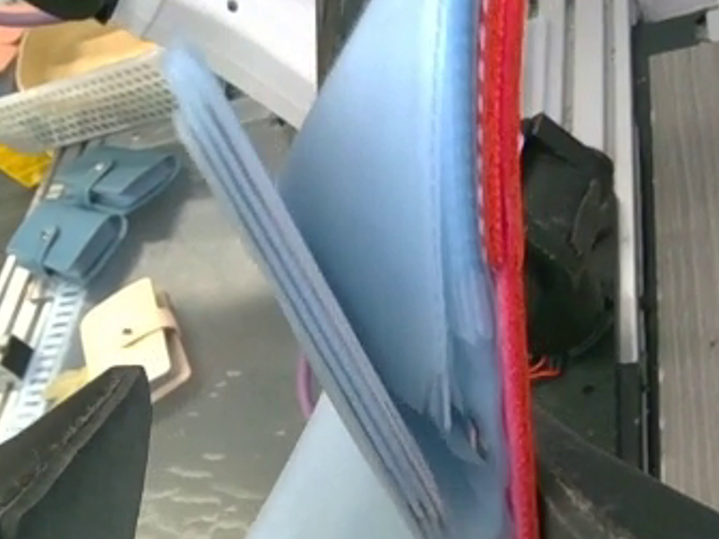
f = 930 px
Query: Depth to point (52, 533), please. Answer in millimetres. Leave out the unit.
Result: 94
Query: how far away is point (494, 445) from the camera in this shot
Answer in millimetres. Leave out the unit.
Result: 98
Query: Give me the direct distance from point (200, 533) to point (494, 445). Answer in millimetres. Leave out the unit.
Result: 538
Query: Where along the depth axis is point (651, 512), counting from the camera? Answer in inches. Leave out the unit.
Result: 3.4
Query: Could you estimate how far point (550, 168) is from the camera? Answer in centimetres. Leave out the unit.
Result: 46.3
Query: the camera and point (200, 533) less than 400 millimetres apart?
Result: no
